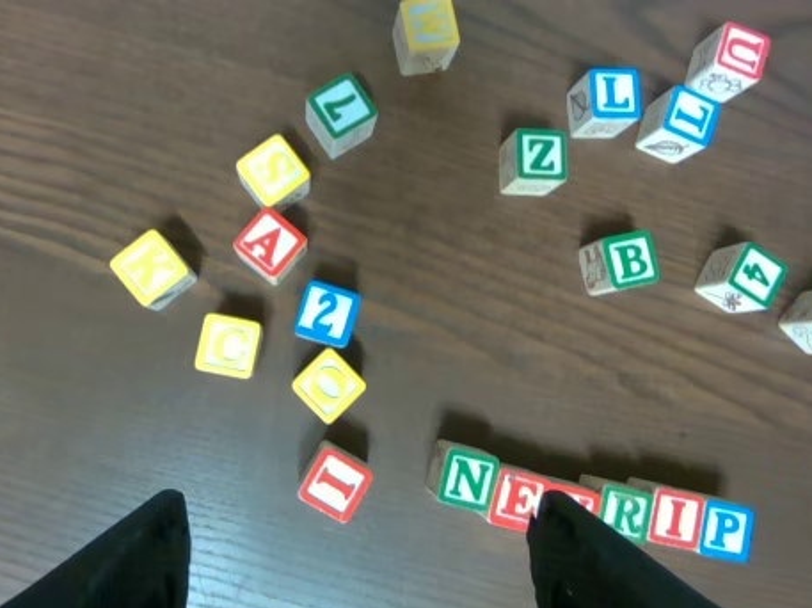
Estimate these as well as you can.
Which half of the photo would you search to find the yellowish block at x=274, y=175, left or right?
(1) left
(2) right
(1) left
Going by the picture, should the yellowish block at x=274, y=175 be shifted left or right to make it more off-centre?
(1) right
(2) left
(2) left
